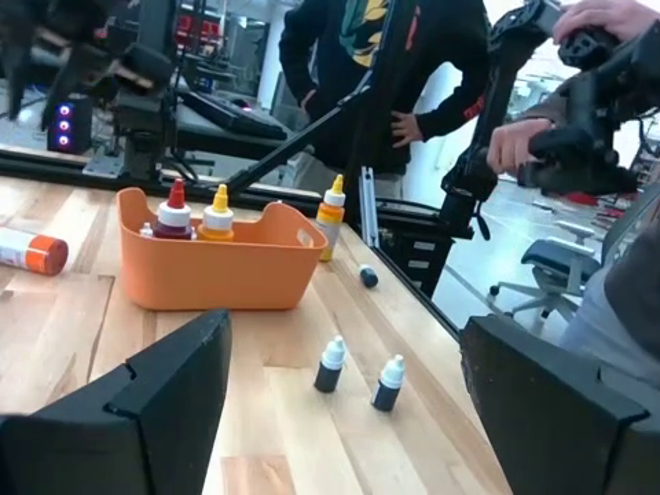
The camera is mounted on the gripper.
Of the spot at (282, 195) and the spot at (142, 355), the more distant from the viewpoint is the spot at (282, 195).
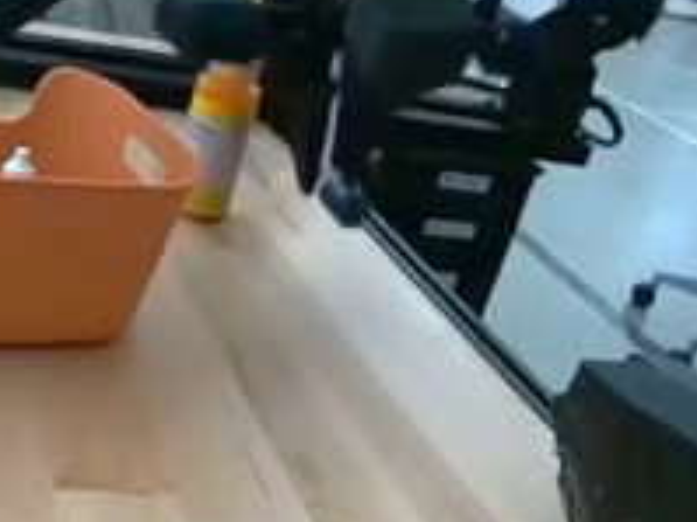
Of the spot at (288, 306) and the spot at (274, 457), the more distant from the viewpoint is the spot at (288, 306).
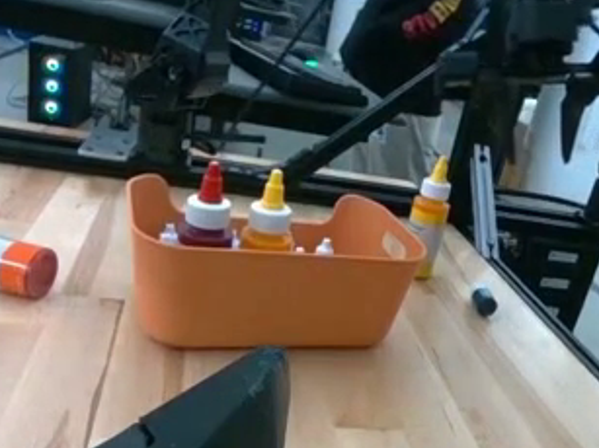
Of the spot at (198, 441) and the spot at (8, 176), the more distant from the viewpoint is the spot at (8, 176).
